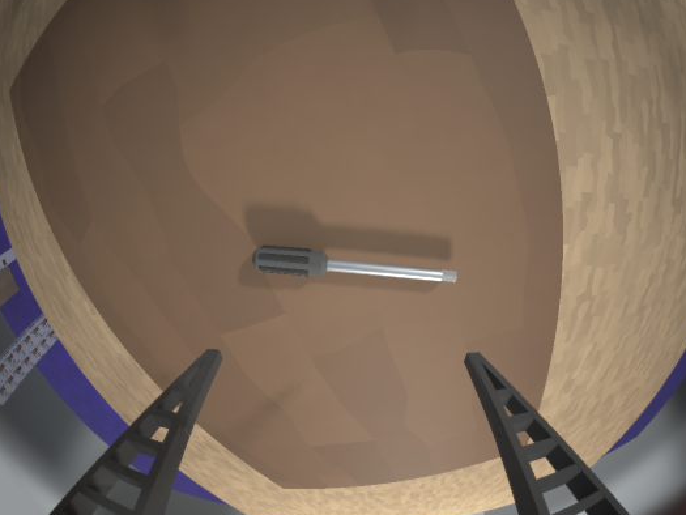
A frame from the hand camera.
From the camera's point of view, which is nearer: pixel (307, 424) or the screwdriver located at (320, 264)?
screwdriver located at (320, 264)
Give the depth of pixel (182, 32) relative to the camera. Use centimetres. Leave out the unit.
10.8
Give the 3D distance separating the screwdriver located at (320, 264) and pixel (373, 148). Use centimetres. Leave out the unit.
6.8
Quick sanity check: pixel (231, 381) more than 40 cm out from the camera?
No.
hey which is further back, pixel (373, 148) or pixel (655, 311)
pixel (655, 311)
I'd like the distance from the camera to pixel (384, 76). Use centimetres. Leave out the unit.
12.1
